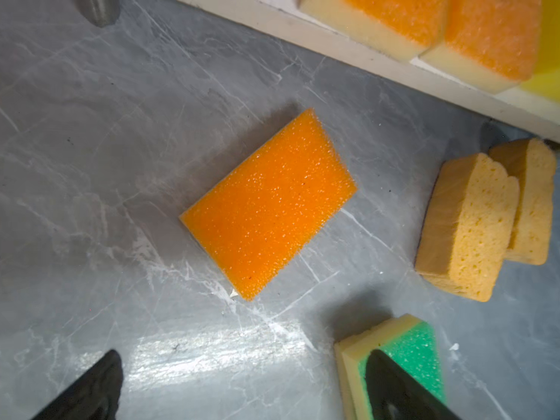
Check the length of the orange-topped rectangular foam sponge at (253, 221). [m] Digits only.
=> 0.112
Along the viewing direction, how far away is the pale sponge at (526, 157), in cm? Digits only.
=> 24.2
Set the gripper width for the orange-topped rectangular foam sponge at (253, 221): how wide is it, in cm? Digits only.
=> 6.8
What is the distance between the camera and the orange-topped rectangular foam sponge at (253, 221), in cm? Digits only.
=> 16.3
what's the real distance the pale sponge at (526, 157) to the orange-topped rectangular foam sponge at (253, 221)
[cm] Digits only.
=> 28.1
